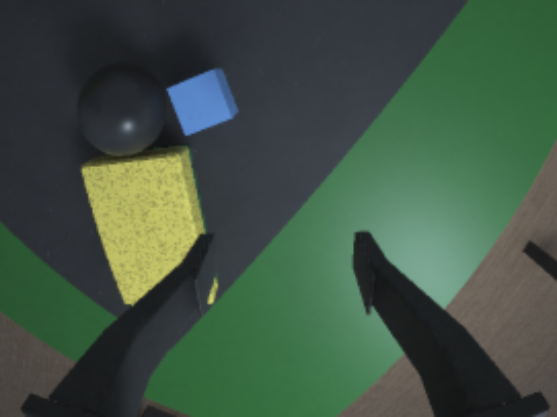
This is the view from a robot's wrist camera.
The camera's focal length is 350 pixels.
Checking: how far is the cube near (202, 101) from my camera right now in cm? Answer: roughly 18.7 centimeters
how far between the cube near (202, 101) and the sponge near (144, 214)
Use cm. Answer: roughly 8.4 centimeters
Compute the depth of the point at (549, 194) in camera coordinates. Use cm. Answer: roughly 113.6 centimeters
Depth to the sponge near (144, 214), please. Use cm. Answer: roughly 21.6 centimeters
